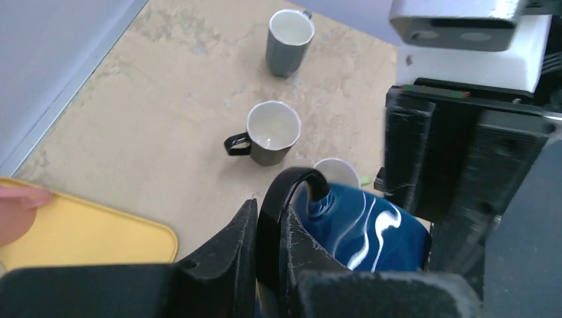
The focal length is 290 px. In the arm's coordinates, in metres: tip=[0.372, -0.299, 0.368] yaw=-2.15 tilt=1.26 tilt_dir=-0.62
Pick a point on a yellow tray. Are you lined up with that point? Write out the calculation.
Yellow tray: pixel (83, 233)
Where the gripper would land if lowered vertically: (245, 260)
Gap right in the picture ~ -0.250 m
Gap up in the picture ~ 0.033 m
Picture right, in the arm's axes = (cos(yaw), sin(yaw)) = (cos(-2.15), sin(-2.15)) = (-0.547, -0.837)
Picture up, in the arm's axes = (-sin(yaw), cos(yaw)) = (0.837, -0.547)
Move = gap right * picture right + gap up * picture up = -0.250 * (-0.547, -0.837) + 0.033 * (0.837, -0.547) = (0.164, 0.191) m
Target = tip + move = (0.372, -0.299) + (0.164, 0.191) = (0.536, -0.108) m
Length of the move = sqrt(0.164**2 + 0.191**2) = 0.252 m
Lined up (within 0.02 m)? 0.252 >= 0.02, so no
